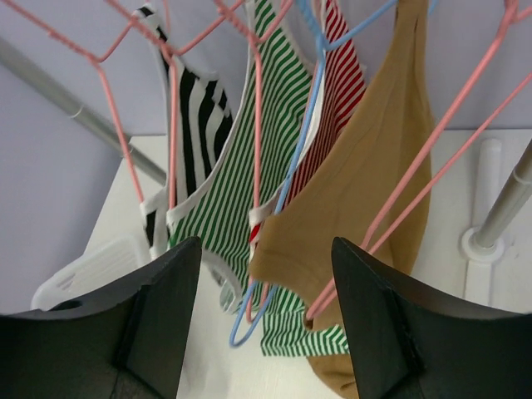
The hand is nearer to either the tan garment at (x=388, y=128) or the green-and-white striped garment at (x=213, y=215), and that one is the green-and-white striped garment.
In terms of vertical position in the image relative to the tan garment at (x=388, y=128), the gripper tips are further down.
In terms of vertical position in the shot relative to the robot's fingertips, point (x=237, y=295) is further down.
